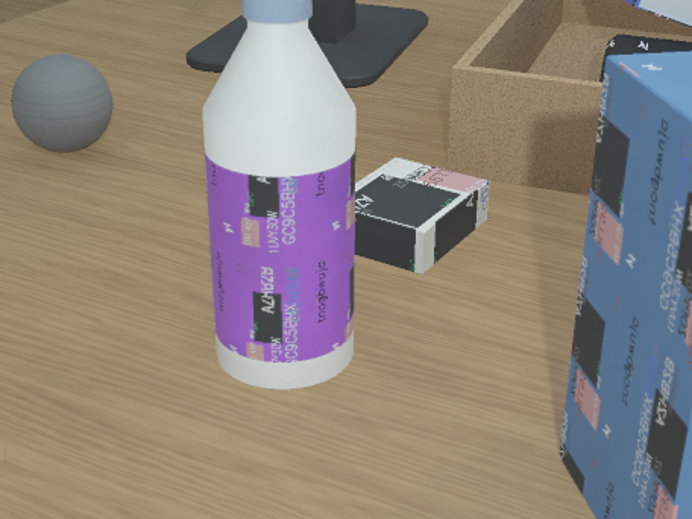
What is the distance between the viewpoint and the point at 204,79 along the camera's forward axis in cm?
91.5

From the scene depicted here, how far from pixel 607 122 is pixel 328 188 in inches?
5.36

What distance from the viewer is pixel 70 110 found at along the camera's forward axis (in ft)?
2.417

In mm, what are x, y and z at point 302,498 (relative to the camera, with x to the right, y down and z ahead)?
(-18, 98, 456)

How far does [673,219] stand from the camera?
35.4 cm

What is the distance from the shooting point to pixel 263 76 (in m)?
0.466

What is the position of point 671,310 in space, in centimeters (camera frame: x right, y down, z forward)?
(10.8, 1.7, 36.1)

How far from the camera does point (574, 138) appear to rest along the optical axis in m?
0.706

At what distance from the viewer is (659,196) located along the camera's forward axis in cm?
36.2

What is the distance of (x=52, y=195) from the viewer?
0.715 meters

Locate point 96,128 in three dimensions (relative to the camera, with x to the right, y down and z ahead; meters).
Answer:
(-0.169, -0.089, 0.755)

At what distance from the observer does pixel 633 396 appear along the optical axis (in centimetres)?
39.7

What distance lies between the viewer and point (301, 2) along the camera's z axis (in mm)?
461
